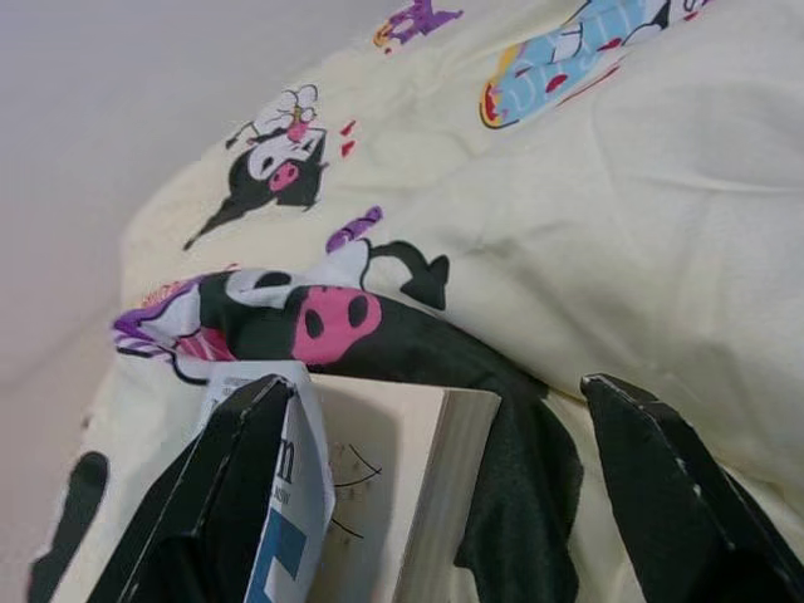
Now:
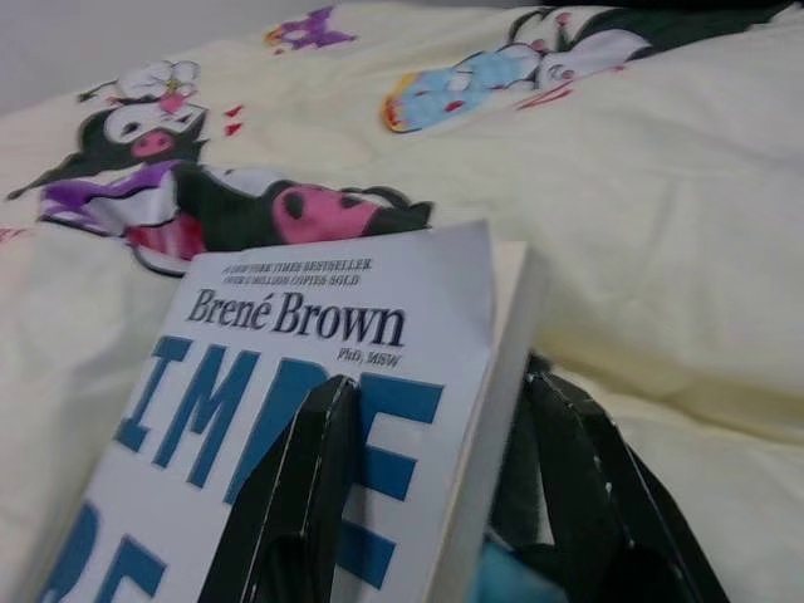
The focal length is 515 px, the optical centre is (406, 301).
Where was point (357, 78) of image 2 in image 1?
[461, 63]
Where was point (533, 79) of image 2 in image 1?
[660, 21]
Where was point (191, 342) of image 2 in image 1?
hidden
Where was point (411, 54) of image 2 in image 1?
[515, 21]
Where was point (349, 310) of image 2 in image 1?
hidden
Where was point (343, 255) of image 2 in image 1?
hidden
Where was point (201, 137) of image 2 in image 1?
[322, 162]
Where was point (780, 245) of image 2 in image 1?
out of view
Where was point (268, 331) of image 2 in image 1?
hidden
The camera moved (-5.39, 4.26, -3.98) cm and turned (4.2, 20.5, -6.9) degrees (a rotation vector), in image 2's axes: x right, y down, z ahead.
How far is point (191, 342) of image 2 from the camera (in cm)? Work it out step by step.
Same point in image 1: hidden, so can't triangulate
Depth ≈ 17.3 cm
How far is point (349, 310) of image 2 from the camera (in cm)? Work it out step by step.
Same point in image 1: hidden, so can't triangulate
Depth ≈ 13.2 cm
